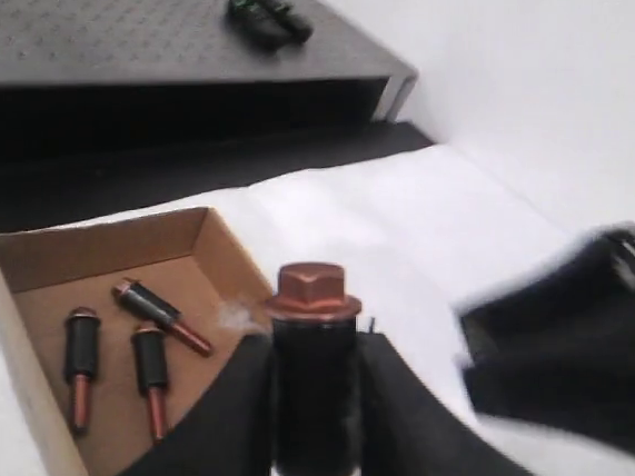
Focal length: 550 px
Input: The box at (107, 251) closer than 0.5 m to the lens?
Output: Yes
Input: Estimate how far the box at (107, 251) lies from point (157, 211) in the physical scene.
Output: About 0.068 m
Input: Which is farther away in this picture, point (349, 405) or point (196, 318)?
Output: Point (196, 318)
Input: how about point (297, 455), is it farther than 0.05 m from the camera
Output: Yes
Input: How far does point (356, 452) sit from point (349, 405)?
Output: About 0.010 m
